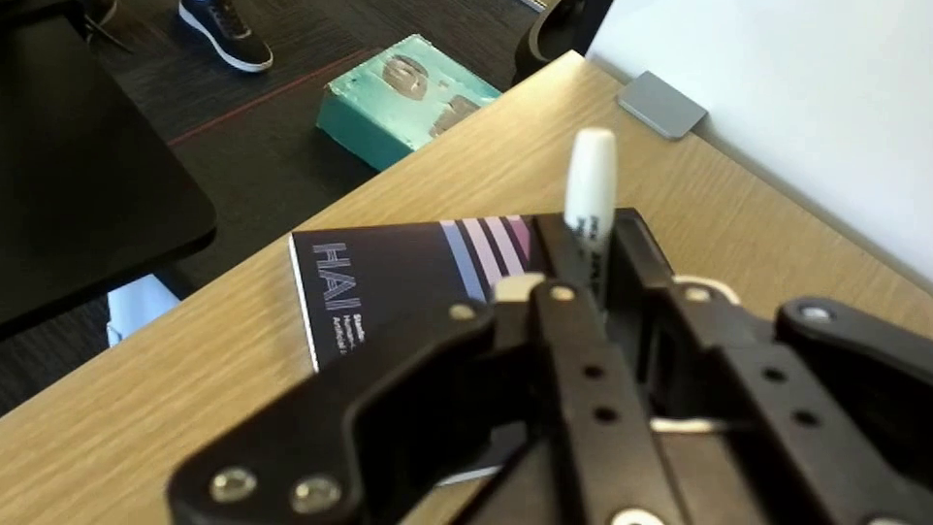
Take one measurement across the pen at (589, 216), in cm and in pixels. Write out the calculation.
Actual size ≈ 1.1 cm
Endpoints: (563, 214), (613, 219)
Apparent size = √((613 − 563)² + (219 − 214)²) = 50 px
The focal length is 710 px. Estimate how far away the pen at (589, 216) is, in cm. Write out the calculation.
Distance from the camera = focal length × actual size ÷ apparent size = 710 × 1.1 ÷ 50 = 15.6 cm
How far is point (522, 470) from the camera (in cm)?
8.9
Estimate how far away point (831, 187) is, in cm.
50.7
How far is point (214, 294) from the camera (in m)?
0.325
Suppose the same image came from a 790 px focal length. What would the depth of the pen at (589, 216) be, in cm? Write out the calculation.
Distance from the camera = focal length × actual size ÷ apparent size = 790 × 1.1 ÷ 50 = 17.4 cm
